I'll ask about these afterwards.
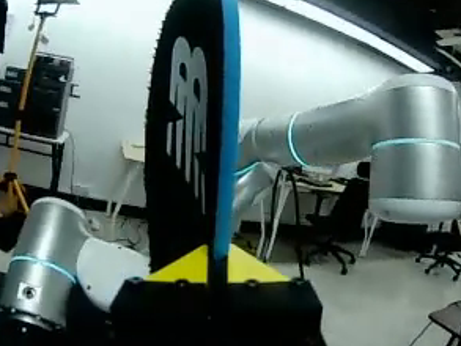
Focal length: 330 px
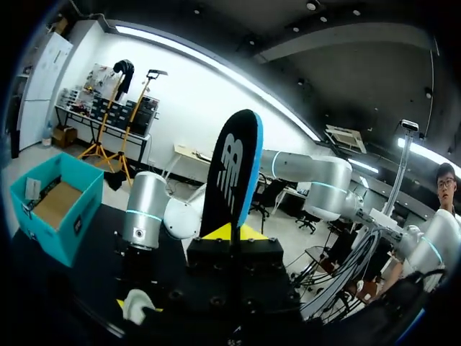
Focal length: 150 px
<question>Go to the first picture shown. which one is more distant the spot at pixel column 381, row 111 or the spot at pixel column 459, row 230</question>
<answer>The spot at pixel column 459, row 230 is farther.</answer>
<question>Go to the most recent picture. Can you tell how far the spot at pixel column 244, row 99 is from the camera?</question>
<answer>Approximately 3.12 metres.</answer>
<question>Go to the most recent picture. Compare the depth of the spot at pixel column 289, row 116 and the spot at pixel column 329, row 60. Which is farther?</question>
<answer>My answer is the spot at pixel column 289, row 116.</answer>
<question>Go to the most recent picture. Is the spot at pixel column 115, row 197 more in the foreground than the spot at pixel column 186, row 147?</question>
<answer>yes</answer>
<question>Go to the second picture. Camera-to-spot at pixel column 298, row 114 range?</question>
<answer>Depth: 3.40 metres.</answer>
